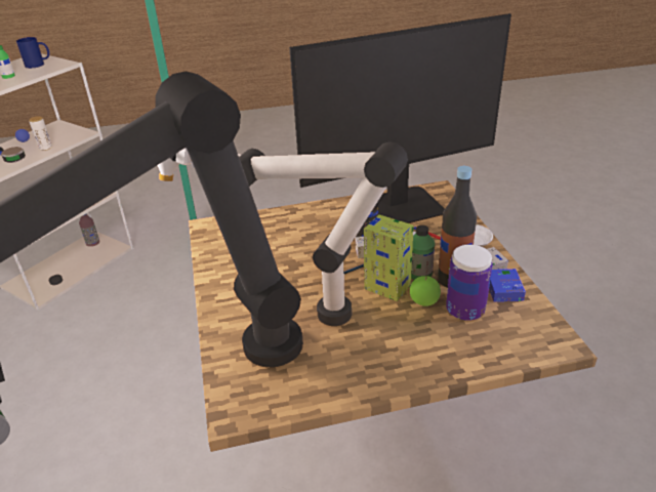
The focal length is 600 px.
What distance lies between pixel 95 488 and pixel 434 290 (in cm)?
131.8

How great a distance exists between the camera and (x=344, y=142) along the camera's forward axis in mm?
1538

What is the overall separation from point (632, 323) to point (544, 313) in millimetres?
1328

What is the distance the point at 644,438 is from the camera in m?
1.980

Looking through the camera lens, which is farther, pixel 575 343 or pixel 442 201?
pixel 442 201

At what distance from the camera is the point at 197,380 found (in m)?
2.263

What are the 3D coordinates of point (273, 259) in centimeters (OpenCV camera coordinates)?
(-10.5, 2.6, 113.7)

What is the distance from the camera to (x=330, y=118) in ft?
4.871

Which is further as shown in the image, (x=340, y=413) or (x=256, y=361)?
(x=256, y=361)

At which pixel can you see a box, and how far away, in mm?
(387, 256), 1335 mm

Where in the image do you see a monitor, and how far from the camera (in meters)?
[402,98], 1.529 meters

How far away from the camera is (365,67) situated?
4.738 feet

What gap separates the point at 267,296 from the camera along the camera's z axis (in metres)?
1.132

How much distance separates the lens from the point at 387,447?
1.990 meters

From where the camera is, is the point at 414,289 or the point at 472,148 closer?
the point at 414,289

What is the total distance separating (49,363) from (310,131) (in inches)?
61.81

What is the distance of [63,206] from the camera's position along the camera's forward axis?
869 millimetres

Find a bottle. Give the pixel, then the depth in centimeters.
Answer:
(456, 223), 131.7 centimeters

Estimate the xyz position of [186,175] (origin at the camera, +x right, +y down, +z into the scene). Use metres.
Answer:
(-0.663, -0.328, 2.786)

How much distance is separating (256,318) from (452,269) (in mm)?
434
